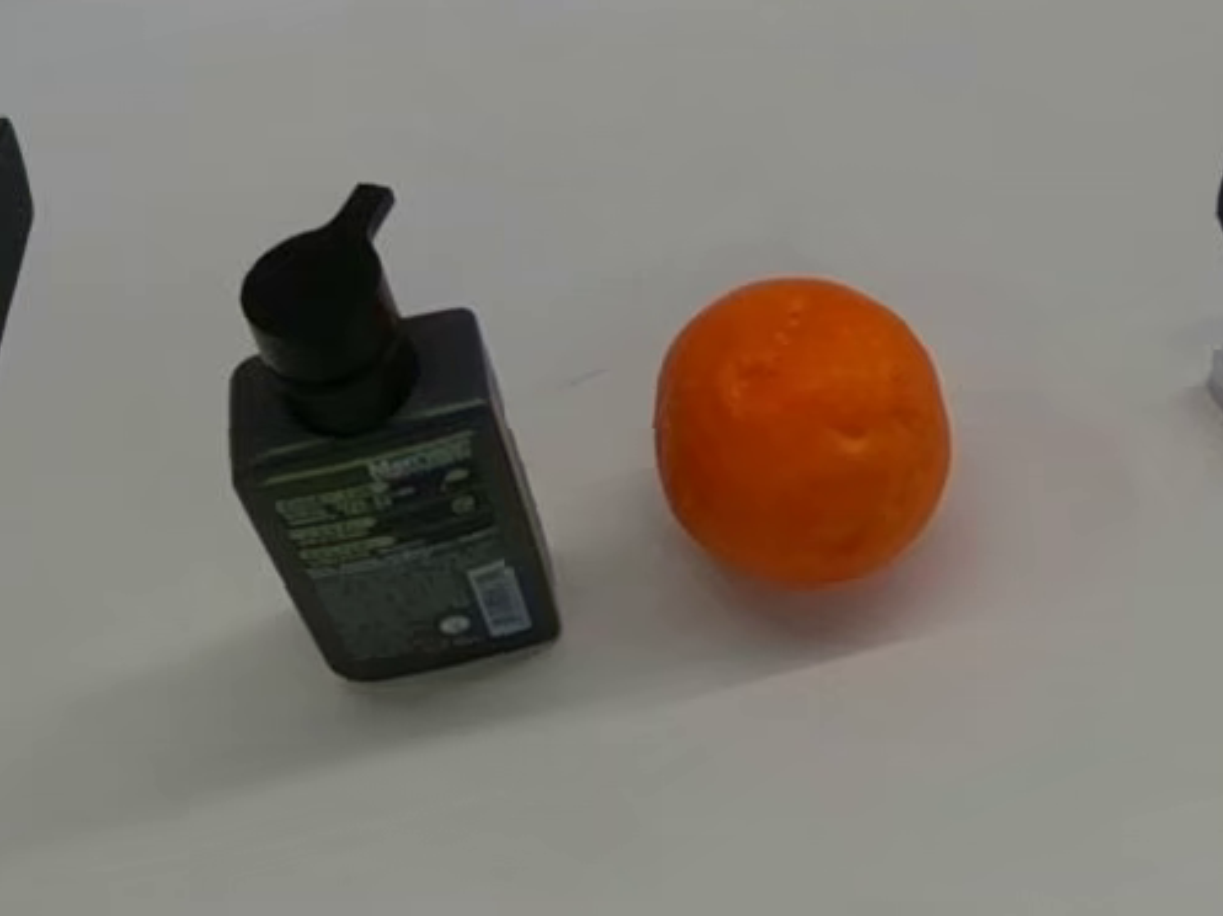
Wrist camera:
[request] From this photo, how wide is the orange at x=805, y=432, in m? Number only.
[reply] 0.073
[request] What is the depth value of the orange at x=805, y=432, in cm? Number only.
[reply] 38.2
